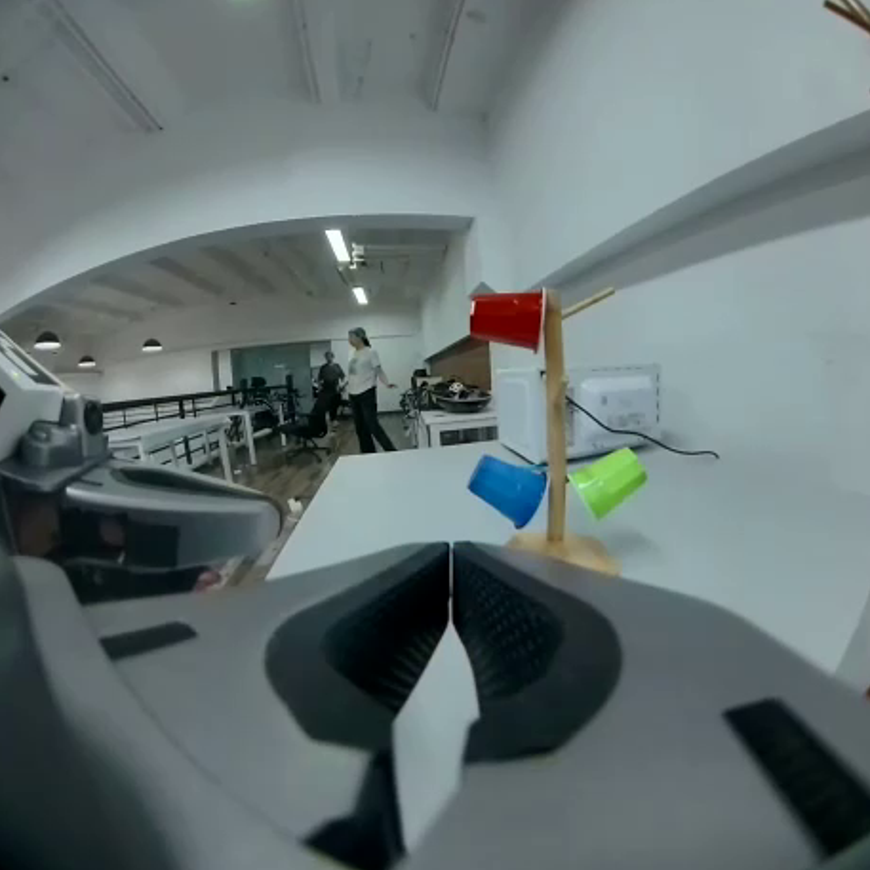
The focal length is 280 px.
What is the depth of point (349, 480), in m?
0.705
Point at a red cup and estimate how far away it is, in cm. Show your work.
Location: (505, 316)
Edge pixels: (471, 321), (541, 321)
Size in pixels = 541 − 471 = 70 px
Physical size ≈ 7.4 cm
Distance = focal length × physical size ÷ size in pixels = 280 × 7.4 ÷ 70 = 29.6 cm
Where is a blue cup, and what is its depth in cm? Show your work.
Location: (513, 490)
Edge pixels: (475, 472), (538, 504)
Size in pixels = √((538 − 475)² + (504 − 472)²) = 71 px
Physical size ≈ 7.6 cm
Distance = focal length × physical size ÷ size in pixels = 280 × 7.6 ÷ 71 = 30.0 cm
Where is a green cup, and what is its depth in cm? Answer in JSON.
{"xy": [612, 480], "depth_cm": 28.1}
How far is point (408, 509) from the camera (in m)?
0.532
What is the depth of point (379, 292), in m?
5.340
